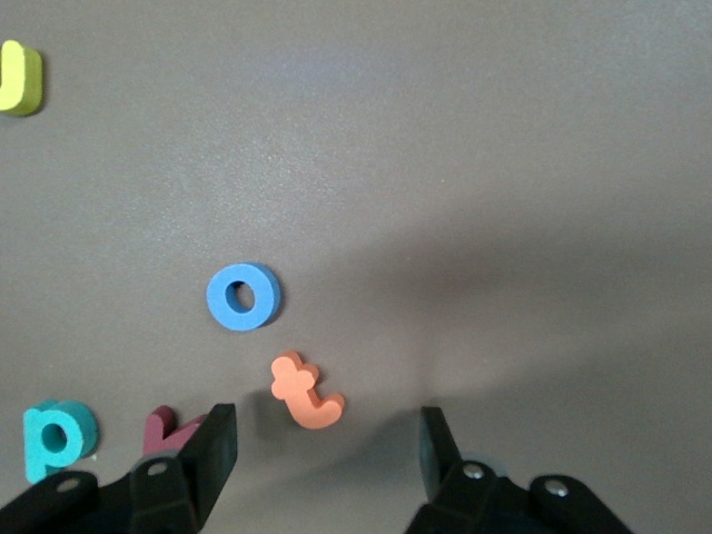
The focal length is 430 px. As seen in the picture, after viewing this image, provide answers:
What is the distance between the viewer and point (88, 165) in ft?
0.533

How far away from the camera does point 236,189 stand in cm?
15.8

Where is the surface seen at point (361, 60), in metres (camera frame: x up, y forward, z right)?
(0.073, 0.150, 0.001)

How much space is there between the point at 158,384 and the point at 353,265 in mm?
91

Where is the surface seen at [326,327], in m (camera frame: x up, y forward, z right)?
(-0.022, 0.161, -0.012)

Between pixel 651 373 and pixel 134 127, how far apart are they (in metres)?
0.208

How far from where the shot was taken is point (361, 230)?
15.6cm

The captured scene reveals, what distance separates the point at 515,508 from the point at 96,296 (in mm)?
162

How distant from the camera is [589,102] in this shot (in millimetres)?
144

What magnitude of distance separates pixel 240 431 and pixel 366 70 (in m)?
0.143

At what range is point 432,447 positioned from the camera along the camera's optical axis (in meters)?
0.126

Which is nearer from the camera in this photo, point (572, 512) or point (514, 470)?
point (572, 512)

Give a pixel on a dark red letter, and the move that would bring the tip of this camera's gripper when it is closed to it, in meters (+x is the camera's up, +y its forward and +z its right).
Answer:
(165,428), offset (-0.002, 0.000, -0.063)

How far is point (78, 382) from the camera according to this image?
0.565 feet

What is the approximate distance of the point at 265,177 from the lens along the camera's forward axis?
0.157m

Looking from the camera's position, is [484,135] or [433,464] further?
[484,135]

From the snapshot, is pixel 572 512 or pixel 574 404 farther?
pixel 574 404

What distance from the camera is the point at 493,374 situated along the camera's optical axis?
157mm
